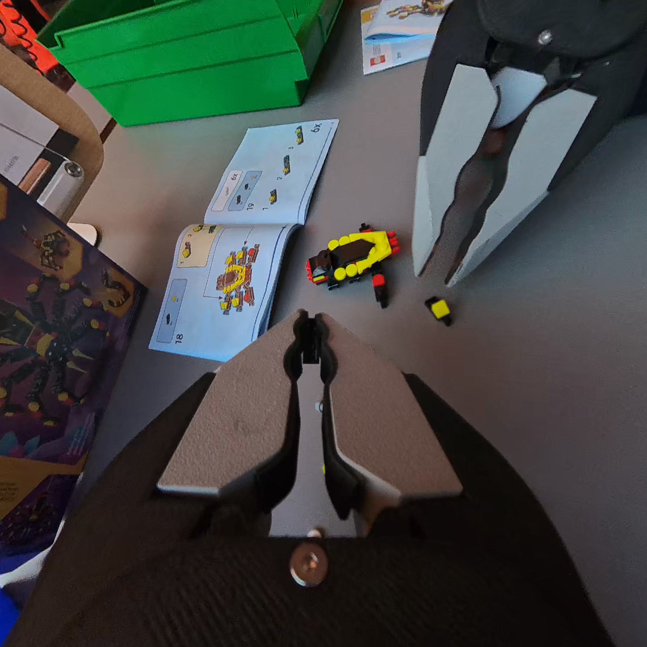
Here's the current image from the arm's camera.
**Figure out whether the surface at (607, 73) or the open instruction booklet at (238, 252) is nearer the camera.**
the surface at (607, 73)

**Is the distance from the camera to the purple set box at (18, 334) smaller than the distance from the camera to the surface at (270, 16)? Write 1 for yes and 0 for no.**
1

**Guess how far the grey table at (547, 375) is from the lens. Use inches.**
7.0 in

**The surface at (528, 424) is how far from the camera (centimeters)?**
16.9 cm

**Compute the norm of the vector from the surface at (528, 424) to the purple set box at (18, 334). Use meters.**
0.294 m

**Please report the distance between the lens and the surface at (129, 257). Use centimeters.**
31.0 cm

